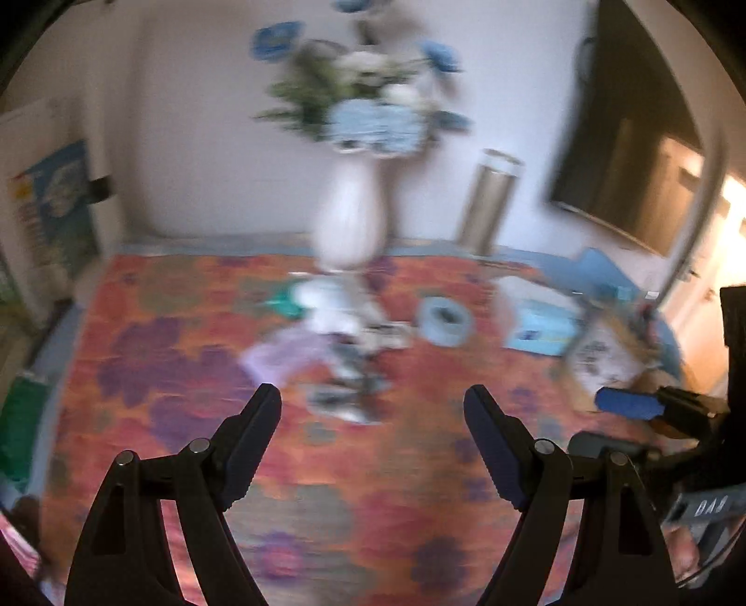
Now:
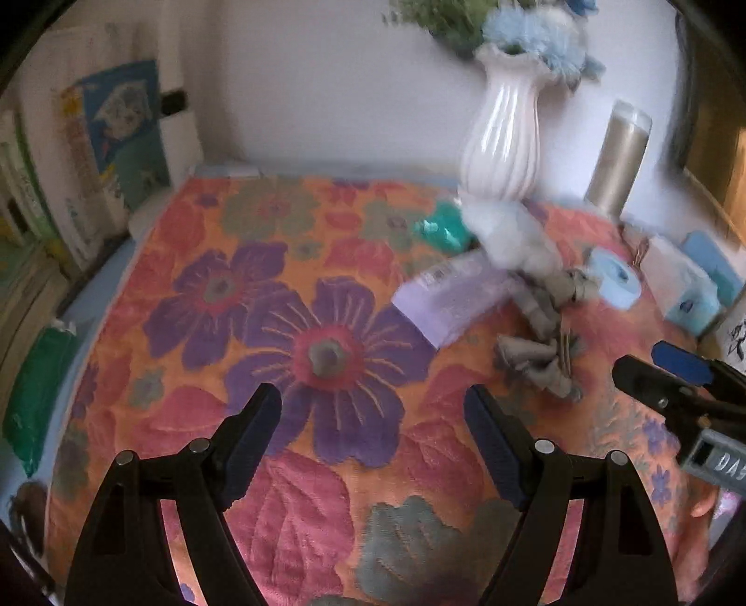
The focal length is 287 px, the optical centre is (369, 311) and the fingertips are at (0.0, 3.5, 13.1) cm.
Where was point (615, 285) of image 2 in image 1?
[439, 329]
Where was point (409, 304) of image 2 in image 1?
[253, 363]
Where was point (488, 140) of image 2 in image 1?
[336, 219]
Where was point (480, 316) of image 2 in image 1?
[302, 368]
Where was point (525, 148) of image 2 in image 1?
[368, 223]
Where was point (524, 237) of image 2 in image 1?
[339, 308]
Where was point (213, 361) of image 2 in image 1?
[142, 402]
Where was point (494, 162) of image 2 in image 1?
[342, 237]
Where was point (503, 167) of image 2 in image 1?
[349, 241]
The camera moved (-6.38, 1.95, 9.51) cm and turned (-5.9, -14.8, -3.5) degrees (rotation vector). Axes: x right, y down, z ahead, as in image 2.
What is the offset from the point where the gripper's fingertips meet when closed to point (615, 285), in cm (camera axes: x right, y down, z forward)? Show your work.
Same point in image 1: (439, 329)
Lens distortion: too large to triangulate
Estimated depth ≈ 18.0 cm
Right of the camera ≈ 21.4 cm
Down from the camera ≈ -2.2 cm
From the fingertips = (right, down, depth) − fingertips = (21.4, -2.2, 18.0) − (0.0, 3.5, 13.1) = (21.4, -5.7, 4.9) cm
Between the fingers? no
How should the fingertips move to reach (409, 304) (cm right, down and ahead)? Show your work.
Same point in image 1: (253, 363)
Lens distortion: too large to triangulate
Estimated depth ≈ 15.8 cm
Right of the camera = (x − centre x) × depth / focal length = (409 − 369) × 15.8 / 287 = 2.2 cm
Down from the camera = (y − centre y) × depth / focal length = (304 − 311) × 15.8 / 287 = -0.4 cm
From the fingertips = (right, down, depth) − fingertips = (2.2, -0.4, 15.8) − (0.0, 3.5, 13.1) = (2.2, -3.9, 2.7) cm
Between the fingers? no
